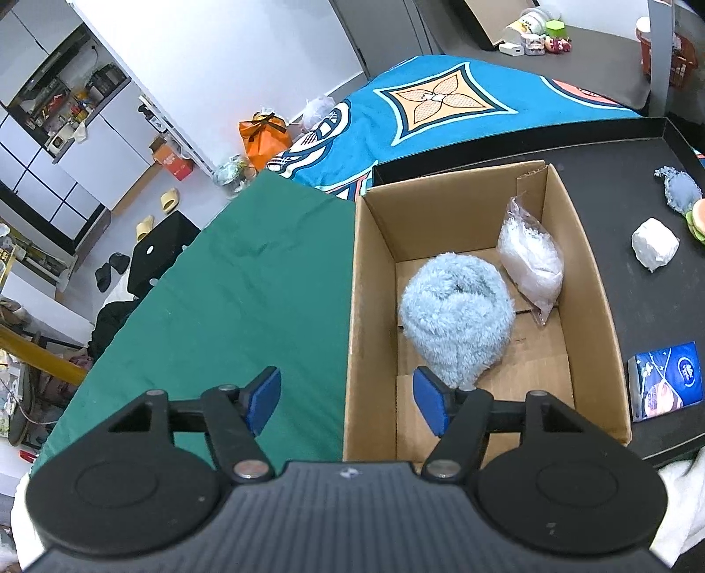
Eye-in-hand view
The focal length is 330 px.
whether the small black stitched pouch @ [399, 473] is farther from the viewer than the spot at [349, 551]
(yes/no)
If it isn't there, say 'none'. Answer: none
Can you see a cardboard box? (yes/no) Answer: Yes.
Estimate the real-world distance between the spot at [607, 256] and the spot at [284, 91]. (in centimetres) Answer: ~134.9 cm.
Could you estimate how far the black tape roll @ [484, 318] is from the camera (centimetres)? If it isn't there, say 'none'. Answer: none
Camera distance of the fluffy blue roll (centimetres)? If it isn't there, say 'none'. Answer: ~18.6 cm.
